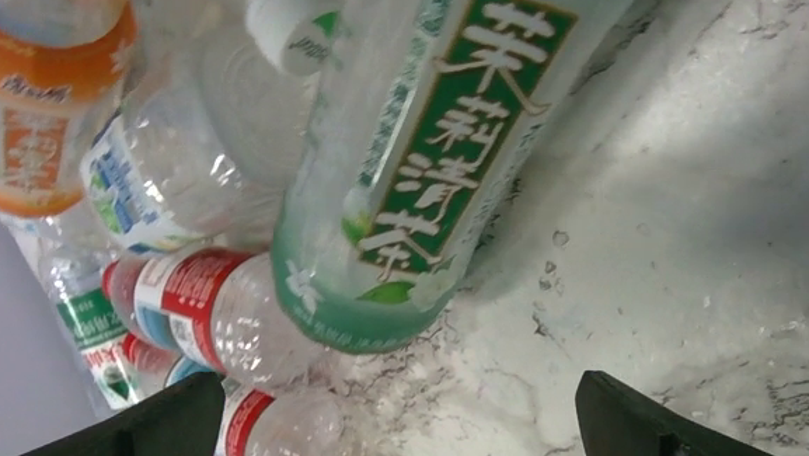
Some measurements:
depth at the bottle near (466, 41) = 12.0 centimeters
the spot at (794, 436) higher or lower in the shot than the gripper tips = lower
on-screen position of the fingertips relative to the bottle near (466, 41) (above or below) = below
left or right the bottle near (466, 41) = right
